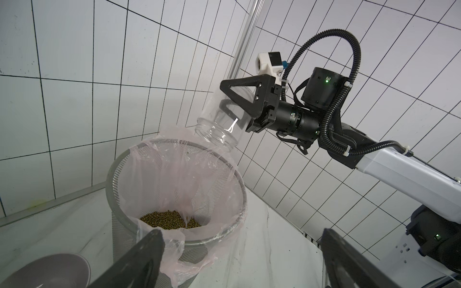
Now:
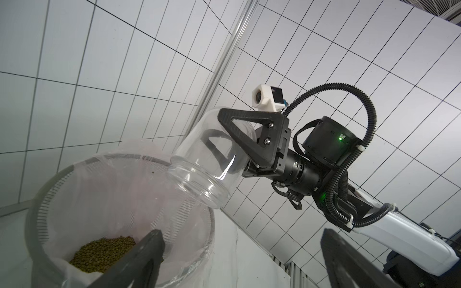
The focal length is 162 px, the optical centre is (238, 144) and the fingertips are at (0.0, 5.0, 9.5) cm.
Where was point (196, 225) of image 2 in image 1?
[230, 197]
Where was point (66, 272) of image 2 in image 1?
[138, 225]
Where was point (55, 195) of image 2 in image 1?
[121, 171]
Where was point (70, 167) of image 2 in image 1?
[127, 151]
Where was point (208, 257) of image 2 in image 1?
[243, 222]
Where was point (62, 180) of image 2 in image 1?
[123, 161]
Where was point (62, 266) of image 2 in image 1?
[135, 221]
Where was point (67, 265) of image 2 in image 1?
[138, 220]
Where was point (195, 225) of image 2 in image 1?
[229, 198]
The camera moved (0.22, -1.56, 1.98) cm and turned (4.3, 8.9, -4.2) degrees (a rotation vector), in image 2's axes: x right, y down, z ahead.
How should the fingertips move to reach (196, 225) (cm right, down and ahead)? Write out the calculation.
In image 1: (230, 197)
Lens distortion: small, but non-square pixels can throw off triangulation
Estimated depth ≈ 30.2 cm
Right of the camera ≈ -7.9 cm
Down from the camera ≈ 14.1 cm
From the fingertips = (right, down, depth) - fingertips = (-7.9, 14.1, 30.2) - (0.0, 5.0, 9.5) = (-7.9, 9.1, 20.7) cm
Would closing now pinch that exact spot? no
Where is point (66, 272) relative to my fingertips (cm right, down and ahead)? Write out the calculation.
In image 1: (138, 225)
Lens distortion: small
Corrected for the turn = (138, 225) rotated by (-4.3, -8.9, 4.2) degrees = (86, 242)
Shift in y = 242 - 272 = -30 px
Pixels from centre = 242 - 144 = 98 px
Depth = (focal length × move down - pixels from centre × move ahead) / shift = (162 × (-1.56) - 98 × 1.98) / (-30) = (-252.72 - 194.04) / (-30) = -446.76 / (-30) = 14.9 cm
Right of the camera ≈ -15.8 cm
Down from the camera ≈ 11.0 cm
From the fingertips = (right, down, depth) - fingertips = (-15.8, 11.0, 14.9) - (0.0, 5.0, 9.5) = (-15.8, 6.0, 5.4) cm
Would closing now pinch that exact spot? no
